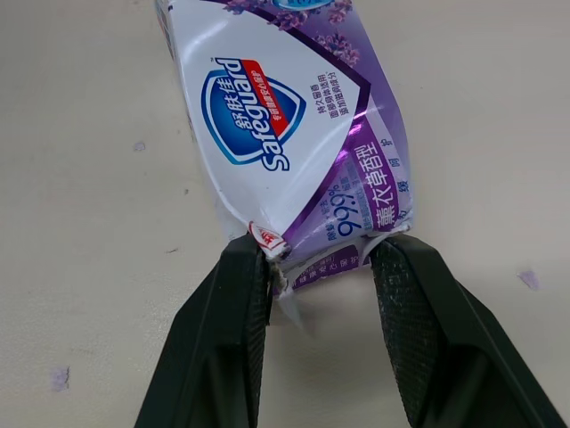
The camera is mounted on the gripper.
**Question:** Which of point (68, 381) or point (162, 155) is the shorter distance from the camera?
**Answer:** point (68, 381)

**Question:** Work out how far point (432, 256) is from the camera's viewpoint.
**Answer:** 7.6 centimetres

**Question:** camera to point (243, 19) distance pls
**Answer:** 11.4 centimetres

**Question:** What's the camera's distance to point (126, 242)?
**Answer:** 11.9 centimetres

